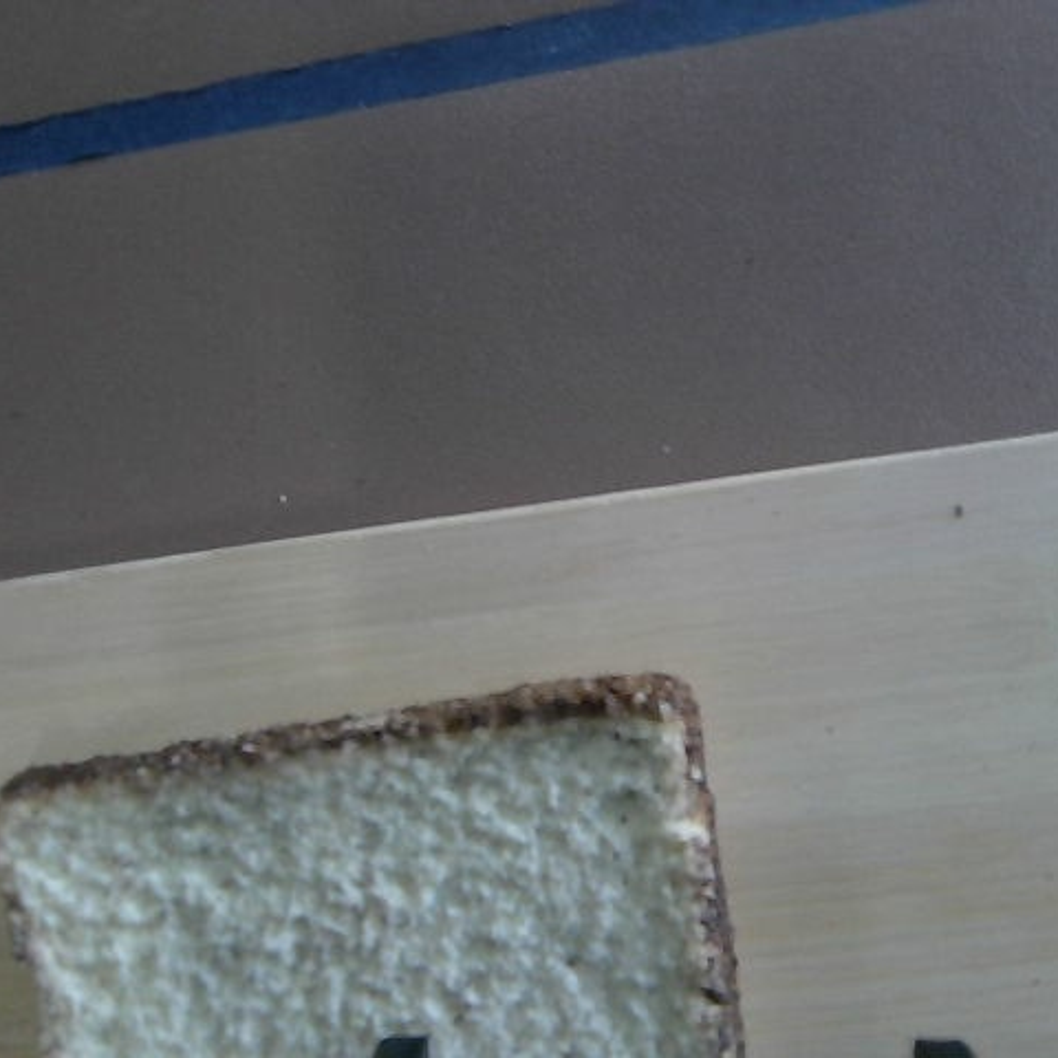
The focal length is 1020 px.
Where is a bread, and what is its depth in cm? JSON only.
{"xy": [481, 876], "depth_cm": 15.2}
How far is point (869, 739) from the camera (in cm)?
15.8
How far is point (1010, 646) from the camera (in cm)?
15.7
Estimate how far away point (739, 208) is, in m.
0.179
